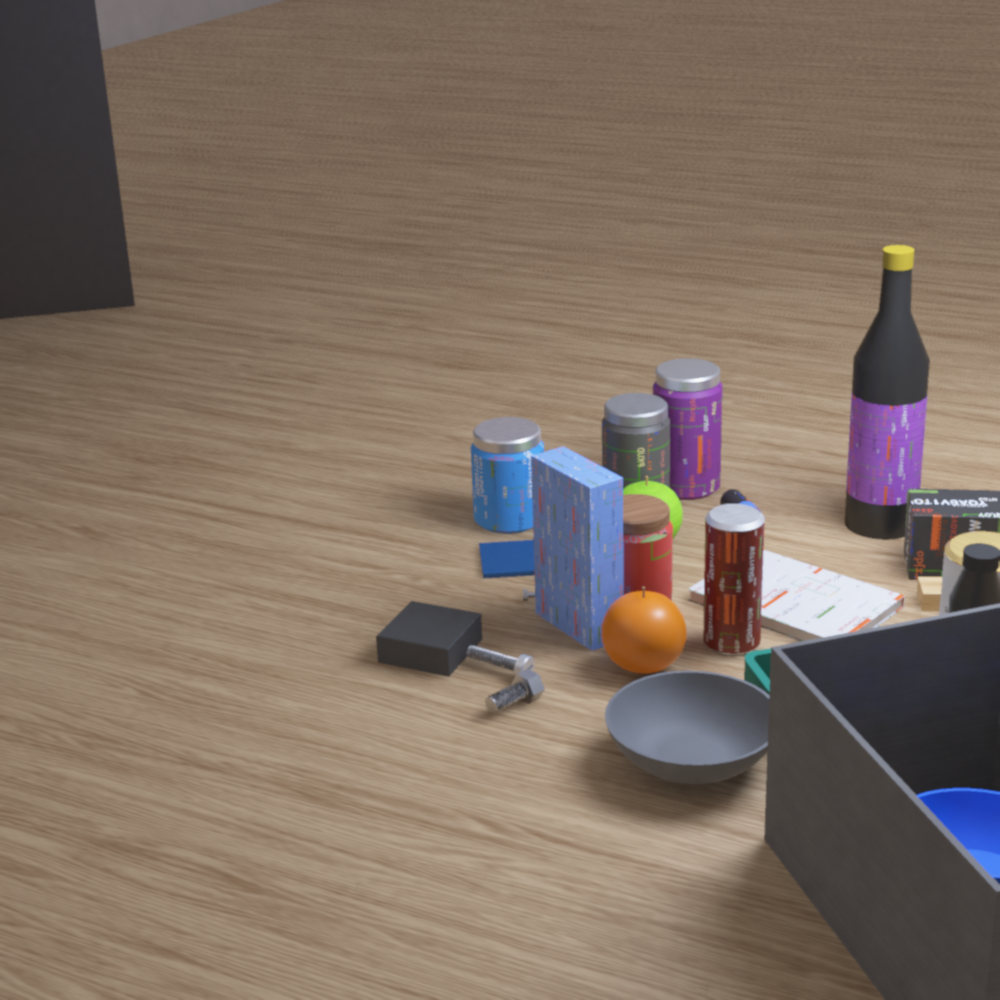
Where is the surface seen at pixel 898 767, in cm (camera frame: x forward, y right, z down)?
(130.5, 30.8, 20.7)

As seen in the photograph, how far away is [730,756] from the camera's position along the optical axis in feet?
4.587

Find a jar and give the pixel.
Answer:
(504, 473)

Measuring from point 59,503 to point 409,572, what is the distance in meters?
0.454

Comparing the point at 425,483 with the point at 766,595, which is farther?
the point at 425,483

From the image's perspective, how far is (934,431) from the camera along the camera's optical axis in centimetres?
201.9

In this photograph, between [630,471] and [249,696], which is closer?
[249,696]

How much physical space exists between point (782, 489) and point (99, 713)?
0.798 meters

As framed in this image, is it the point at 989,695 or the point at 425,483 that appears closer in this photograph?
the point at 989,695

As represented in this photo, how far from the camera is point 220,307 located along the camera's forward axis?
8.375 ft

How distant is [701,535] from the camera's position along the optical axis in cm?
178.6

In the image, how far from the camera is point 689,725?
1.439m

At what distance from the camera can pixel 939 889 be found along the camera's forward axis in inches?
40.74

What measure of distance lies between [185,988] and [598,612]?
55.0 cm

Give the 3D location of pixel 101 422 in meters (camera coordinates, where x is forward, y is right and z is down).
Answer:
(2.142, -0.505, -0.098)

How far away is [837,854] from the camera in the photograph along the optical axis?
3.848ft

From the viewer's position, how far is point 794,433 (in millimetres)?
2029

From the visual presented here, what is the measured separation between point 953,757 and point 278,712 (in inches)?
22.73
